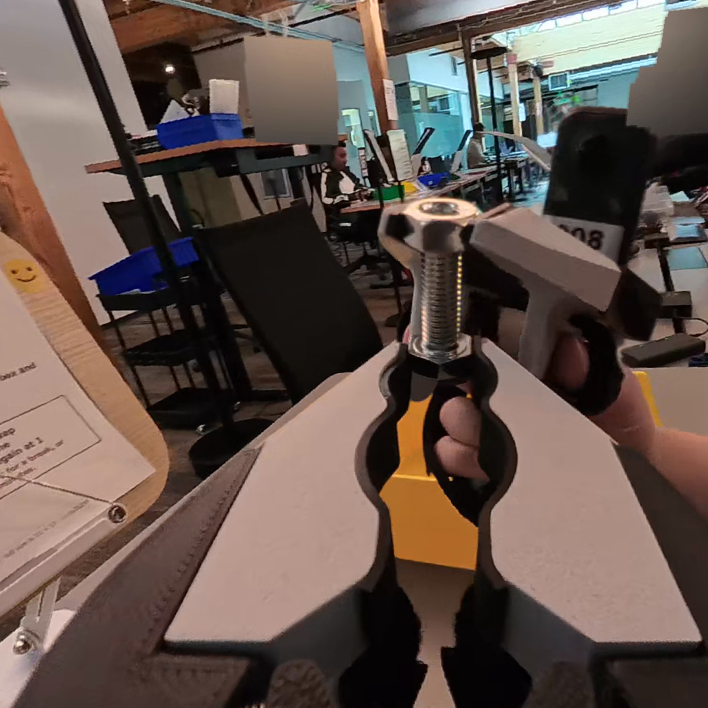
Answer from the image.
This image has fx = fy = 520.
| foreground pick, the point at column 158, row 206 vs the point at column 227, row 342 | the point at column 227, row 342 |
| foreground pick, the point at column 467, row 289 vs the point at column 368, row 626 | the point at column 368, row 626 |
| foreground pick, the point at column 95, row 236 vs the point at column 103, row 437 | the point at column 103, row 437 |
